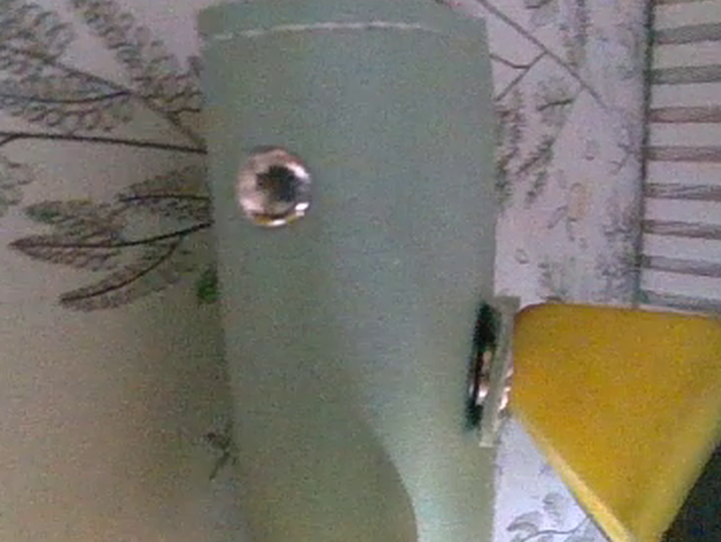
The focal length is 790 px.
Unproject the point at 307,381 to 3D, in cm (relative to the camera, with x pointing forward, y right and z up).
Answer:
(7.5, -0.5, -1.1)

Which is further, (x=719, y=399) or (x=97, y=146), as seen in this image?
(x=719, y=399)

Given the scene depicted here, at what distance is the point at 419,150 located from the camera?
77mm

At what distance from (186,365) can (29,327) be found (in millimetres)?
22

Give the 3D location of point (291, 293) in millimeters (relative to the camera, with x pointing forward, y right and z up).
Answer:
(74, -7, -2)

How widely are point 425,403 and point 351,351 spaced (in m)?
0.012

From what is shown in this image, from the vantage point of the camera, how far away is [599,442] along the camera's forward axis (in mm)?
110

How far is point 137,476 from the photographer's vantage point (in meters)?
0.091

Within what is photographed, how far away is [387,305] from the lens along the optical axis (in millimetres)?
76

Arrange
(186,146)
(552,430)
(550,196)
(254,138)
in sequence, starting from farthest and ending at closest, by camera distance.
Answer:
1. (550,196)
2. (552,430)
3. (186,146)
4. (254,138)

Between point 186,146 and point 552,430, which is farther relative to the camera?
point 552,430

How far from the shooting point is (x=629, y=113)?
0.205 metres

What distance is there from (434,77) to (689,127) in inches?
5.82

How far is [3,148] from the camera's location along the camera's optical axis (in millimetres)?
75

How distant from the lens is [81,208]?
3.24 inches

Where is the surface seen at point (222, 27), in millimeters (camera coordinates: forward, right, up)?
(72, -13, 22)

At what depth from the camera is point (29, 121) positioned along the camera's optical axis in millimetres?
77

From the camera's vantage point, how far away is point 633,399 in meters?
0.110

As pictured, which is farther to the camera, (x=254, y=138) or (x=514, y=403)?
(x=514, y=403)

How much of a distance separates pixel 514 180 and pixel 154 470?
95 mm

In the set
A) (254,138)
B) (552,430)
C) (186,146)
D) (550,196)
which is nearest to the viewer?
(254,138)
